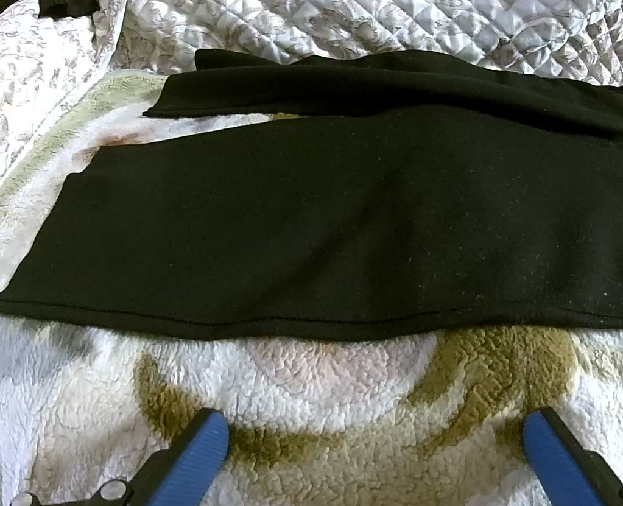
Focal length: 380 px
In this image, the depth of the black pants @ (379, 209) is roughly 16.7 centimeters.
From where the picture was taken, the fluffy blanket @ (355, 495) is about 8.7 centimeters away.
Seen from the camera, the point at (197, 404) lies at a depth of 11.6 centimeters.
